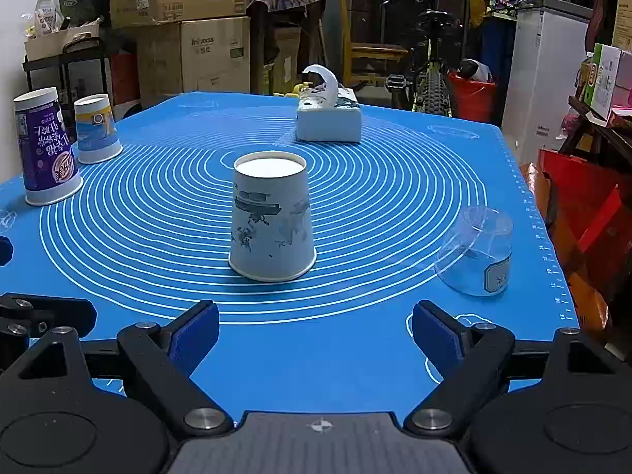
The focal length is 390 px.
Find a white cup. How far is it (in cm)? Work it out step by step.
Position in the image: (272, 239)
Edge pixels: (272, 151), (272, 281)
Span in the image = 281 - 151 = 130 px
Actual span ≈ 9.7 cm
Depth = focal length × actual span / span in the image = 390 × 9.7 / 130 = 29.1 cm
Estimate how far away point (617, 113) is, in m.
0.740
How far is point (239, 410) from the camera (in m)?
0.189
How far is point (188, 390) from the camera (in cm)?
6.5
